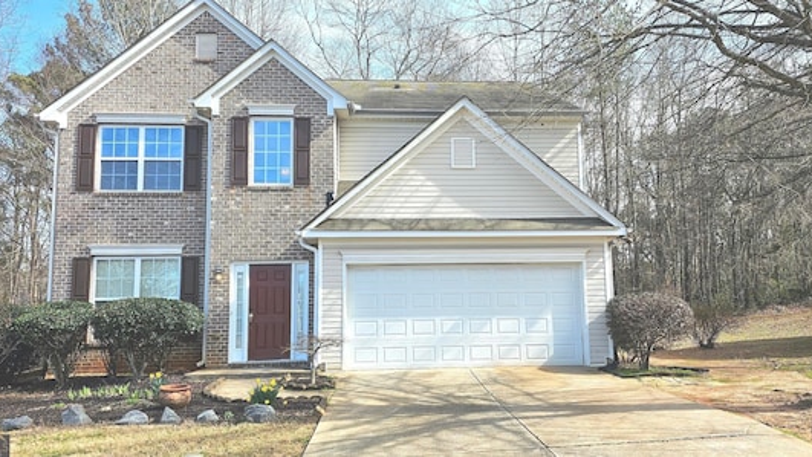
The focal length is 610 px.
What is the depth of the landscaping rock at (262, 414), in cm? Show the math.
Endpoints: (243, 413), (276, 413)
Actual size ≈ 41.0 cm
Size in pixels = 276 - 243 = 33 px
Depth = focal length × actual size / size in pixels = 610 × 41.0 / 33 = 757.9 cm
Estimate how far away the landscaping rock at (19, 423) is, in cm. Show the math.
Endpoints: (2, 426), (33, 420)
Actual size ≈ 38.5 cm
Size in pixels = √((33 - 2)² + (426 - 420)²) = 32 px
Depth = focal length × actual size / size in pixels = 610 × 38.5 / 32 = 733.9 cm
